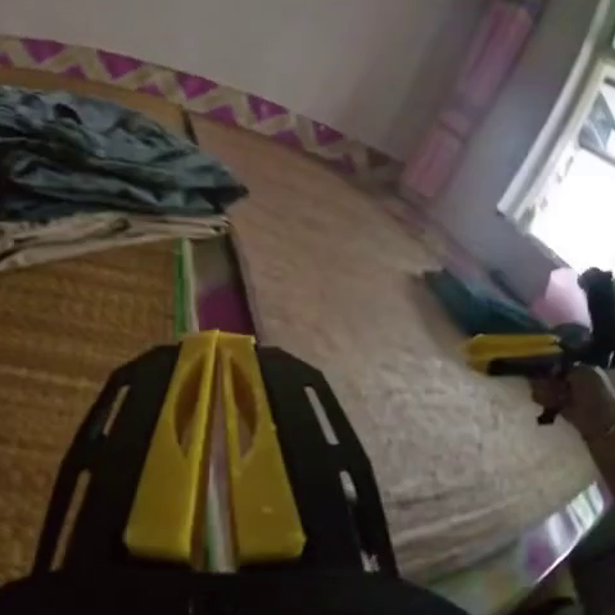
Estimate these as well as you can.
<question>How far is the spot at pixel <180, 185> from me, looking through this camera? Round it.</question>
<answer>From where the picture was taken, the spot at pixel <180, 185> is about 0.51m away.</answer>
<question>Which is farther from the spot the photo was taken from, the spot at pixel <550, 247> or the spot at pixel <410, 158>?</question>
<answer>Of the spot at pixel <550, 247> and the spot at pixel <410, 158>, the more remote from the camera is the spot at pixel <410, 158>.</answer>
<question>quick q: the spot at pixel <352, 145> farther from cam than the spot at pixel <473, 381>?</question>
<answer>yep</answer>
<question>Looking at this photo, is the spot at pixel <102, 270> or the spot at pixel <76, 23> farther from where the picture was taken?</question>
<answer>Comparing the spot at pixel <102, 270> with the spot at pixel <76, 23>, the object at greater depth is the spot at pixel <76, 23>.</answer>
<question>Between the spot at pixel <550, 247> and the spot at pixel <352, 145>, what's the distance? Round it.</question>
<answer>The distance separating the spot at pixel <550, 247> and the spot at pixel <352, 145> is roughly 1.24m.</answer>
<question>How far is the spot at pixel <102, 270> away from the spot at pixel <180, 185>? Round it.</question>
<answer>A straight line from the spot at pixel <102, 270> to the spot at pixel <180, 185> would be 0.20m long.</answer>
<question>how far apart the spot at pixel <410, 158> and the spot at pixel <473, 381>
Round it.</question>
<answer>In the real scene, the spot at pixel <410, 158> and the spot at pixel <473, 381> are separated by 1.99m, point to point.</answer>
